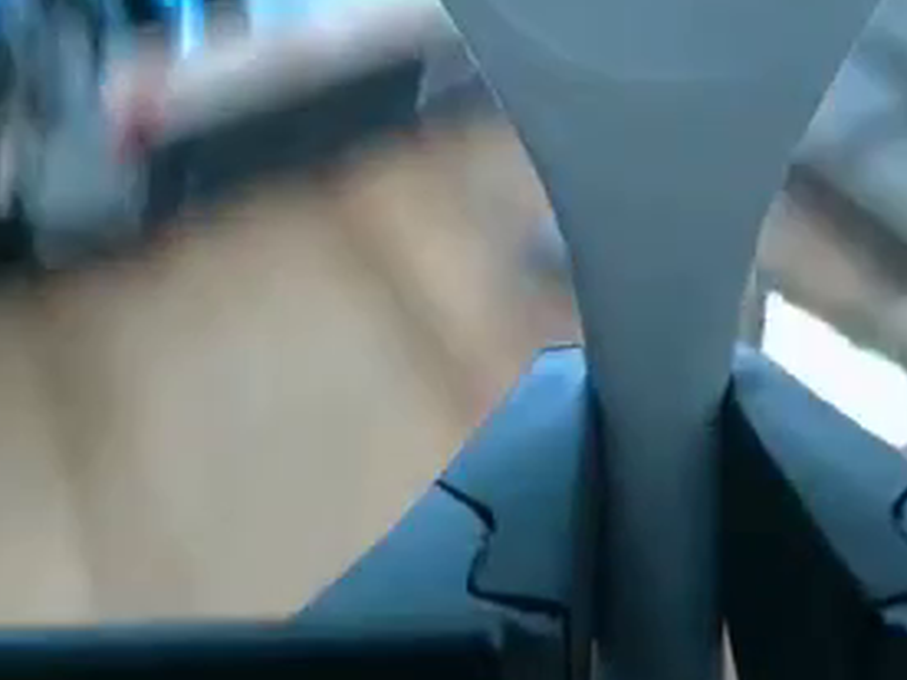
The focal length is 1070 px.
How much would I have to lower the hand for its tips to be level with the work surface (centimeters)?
About 25.7 cm
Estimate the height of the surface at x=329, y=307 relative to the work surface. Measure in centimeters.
About 0.0 cm
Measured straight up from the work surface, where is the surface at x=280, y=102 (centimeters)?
About 1.9 cm
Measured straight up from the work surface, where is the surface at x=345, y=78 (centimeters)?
About 1.9 cm
